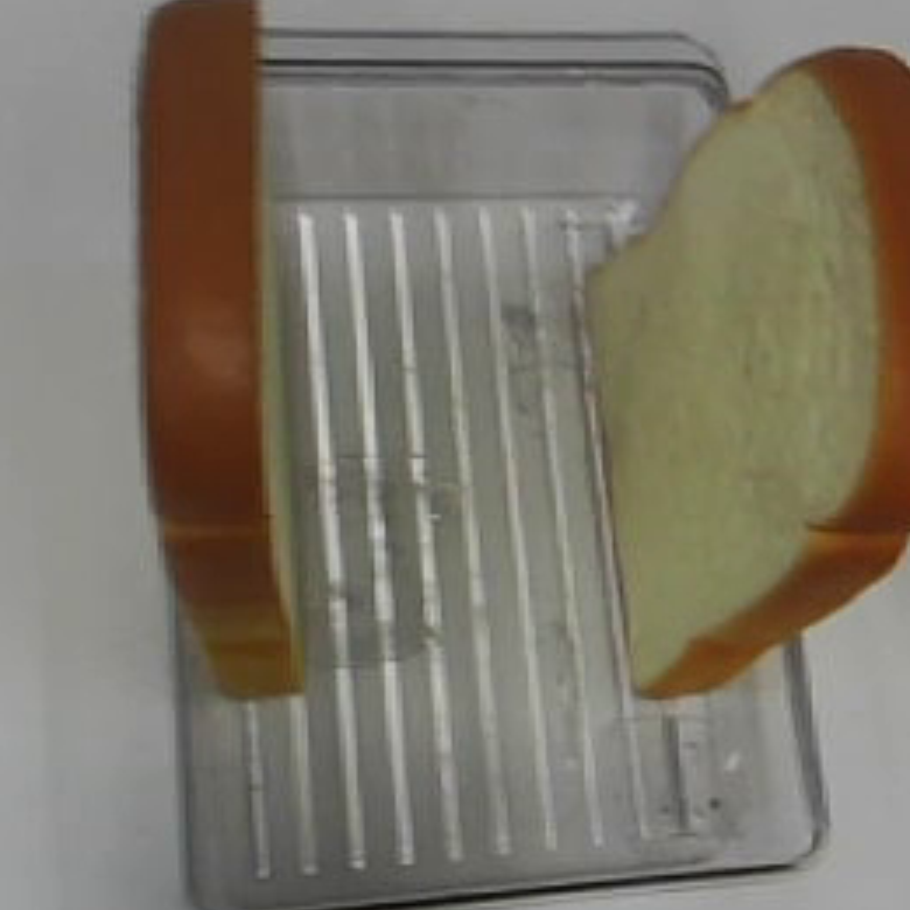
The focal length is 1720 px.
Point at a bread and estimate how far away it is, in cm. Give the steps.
Location: (789, 327)
Edges: (754, 99), (821, 617)
Span in pixels = sqrt((821 - 754)^2 + (617 - 99)^2) = 522 px
Physical span ≈ 10.0 cm
Distance = focal length * physical span / span in pixels = 1720 * 10.0 / 522 = 33.0 cm
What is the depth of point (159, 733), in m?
0.390
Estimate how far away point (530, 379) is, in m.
0.428
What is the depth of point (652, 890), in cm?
40.3
